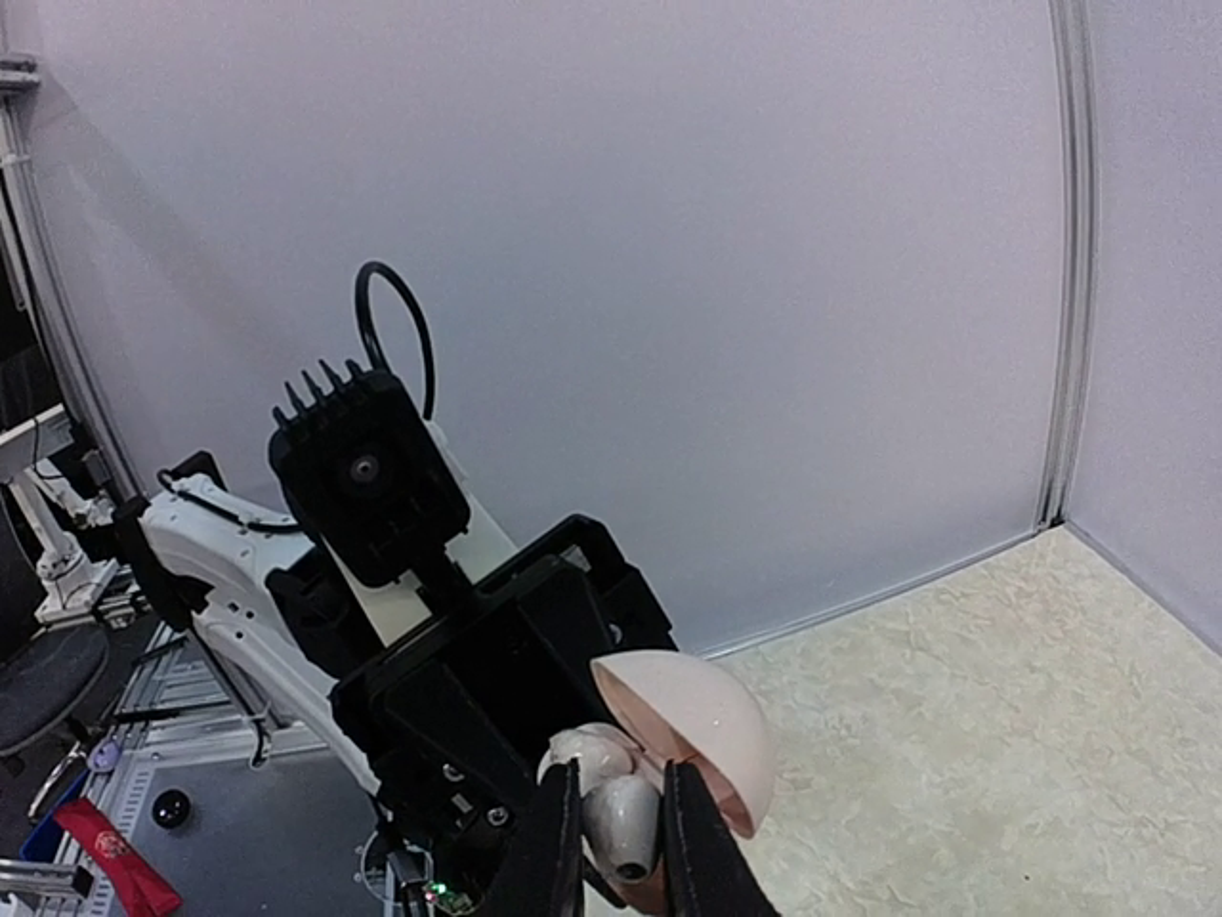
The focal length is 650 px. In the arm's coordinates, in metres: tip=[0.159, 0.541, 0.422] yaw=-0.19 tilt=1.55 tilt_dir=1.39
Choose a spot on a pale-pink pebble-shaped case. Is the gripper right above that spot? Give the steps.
Pale-pink pebble-shaped case: pixel (676, 702)
Going straight down, the gripper lands at: (621, 791)
Error right in the picture: about 0.011 m
Error up in the picture: about 0.011 m
Picture right, in the arm's axes = (cos(yaw), sin(yaw)) = (cos(-0.19), sin(-0.19)) = (0.982, -0.189)
Picture up, in the arm's axes = (-sin(yaw), cos(yaw)) = (0.189, 0.982)
Move = error right * picture right + error up * picture up = 0.011 * (0.982, -0.189) + 0.011 * (0.189, 0.982) = (0.013, 0.009) m
New position = tip + move = (0.159, 0.541) + (0.013, 0.009) = (0.172, 0.550) m
Length of the move = sqrt(0.013^2 + 0.009^2) = 0.016 m
Lined up (within 0.02 m)? 0.016 < 0.02, so yes
